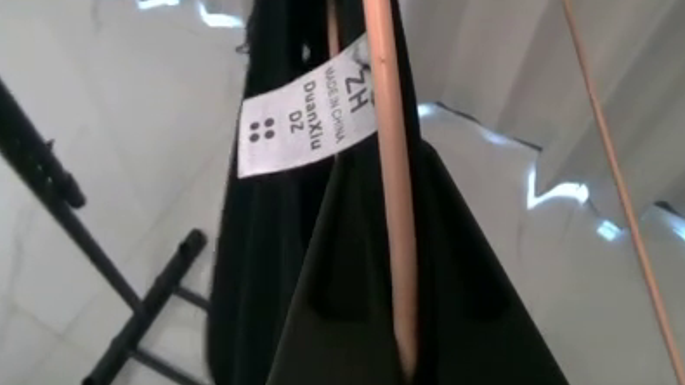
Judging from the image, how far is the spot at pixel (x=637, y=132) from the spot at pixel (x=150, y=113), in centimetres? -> Approximately 106.9 cm.
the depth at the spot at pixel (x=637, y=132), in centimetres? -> It's roughly 107.0 cm from the lens.
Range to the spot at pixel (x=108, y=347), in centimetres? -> Approximately 110.1 cm.
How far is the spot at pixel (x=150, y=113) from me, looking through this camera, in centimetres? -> Close to 135.3 cm.
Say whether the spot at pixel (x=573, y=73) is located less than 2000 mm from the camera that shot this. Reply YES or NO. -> YES
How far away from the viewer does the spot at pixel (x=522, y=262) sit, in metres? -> 1.229 m or so.
